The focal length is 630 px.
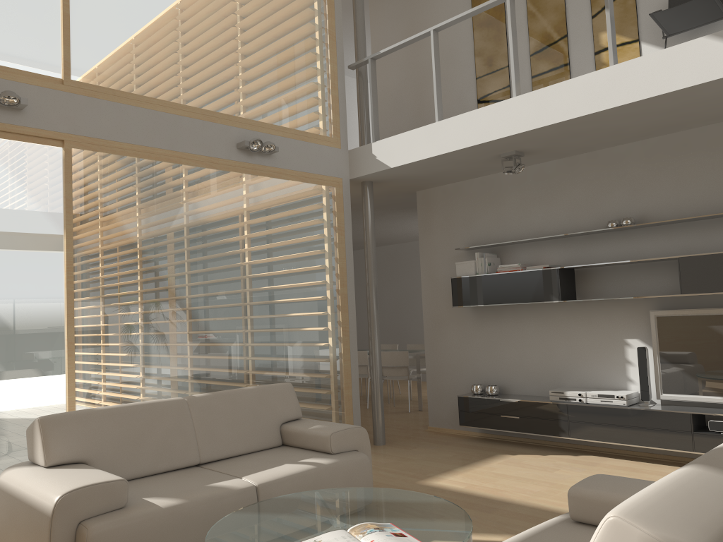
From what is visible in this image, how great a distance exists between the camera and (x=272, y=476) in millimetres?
3602

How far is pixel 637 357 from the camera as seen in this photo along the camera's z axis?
5230mm

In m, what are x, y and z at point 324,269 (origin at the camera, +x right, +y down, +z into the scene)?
(-0.36, -0.01, 6.03)

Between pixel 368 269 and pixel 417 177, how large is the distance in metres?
1.07

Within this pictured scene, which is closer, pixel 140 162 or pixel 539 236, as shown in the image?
pixel 140 162

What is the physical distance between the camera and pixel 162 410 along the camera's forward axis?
3.89 meters

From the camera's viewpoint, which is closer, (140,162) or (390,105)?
(140,162)

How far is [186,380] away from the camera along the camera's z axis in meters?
4.93

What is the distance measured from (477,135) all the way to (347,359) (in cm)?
246

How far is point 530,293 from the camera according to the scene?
18.9 ft

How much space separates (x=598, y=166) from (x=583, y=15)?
55.7 inches

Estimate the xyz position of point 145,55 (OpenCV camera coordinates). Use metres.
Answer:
(-1.70, -1.69, 4.91)

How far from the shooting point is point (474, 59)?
6.61m

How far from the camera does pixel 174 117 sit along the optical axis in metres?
5.04

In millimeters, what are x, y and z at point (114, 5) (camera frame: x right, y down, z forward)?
(-1879, -2019, 4768)

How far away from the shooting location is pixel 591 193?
569cm

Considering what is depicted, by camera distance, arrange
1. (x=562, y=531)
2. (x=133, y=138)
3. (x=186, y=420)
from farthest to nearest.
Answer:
(x=133, y=138), (x=186, y=420), (x=562, y=531)

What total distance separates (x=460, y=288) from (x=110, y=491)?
4.08 metres

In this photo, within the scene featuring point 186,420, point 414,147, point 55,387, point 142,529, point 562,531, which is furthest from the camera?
point 414,147

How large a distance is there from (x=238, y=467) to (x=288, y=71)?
3.73 m

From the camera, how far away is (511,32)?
509cm

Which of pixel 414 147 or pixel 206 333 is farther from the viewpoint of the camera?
pixel 414 147

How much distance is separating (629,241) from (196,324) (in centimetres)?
374
